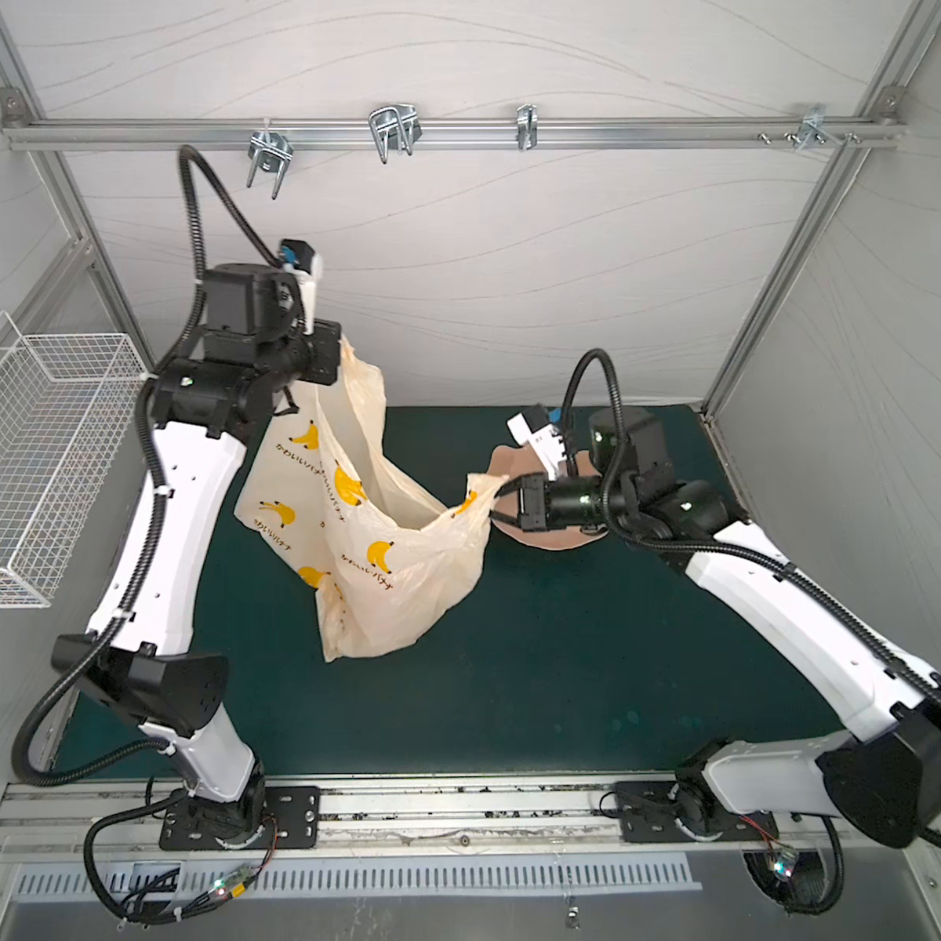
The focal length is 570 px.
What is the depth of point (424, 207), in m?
0.925
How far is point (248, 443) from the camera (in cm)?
49.9
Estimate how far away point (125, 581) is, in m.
0.442
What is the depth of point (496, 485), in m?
0.683
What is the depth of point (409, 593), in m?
0.738
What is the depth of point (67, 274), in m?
0.884
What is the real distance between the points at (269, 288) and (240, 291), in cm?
3.3
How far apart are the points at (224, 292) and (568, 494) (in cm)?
40.5
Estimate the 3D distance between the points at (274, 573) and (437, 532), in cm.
35.6
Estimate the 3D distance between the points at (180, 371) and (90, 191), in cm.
63.8
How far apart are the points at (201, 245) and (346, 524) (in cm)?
35.7
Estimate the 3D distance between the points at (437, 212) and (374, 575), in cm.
59.4
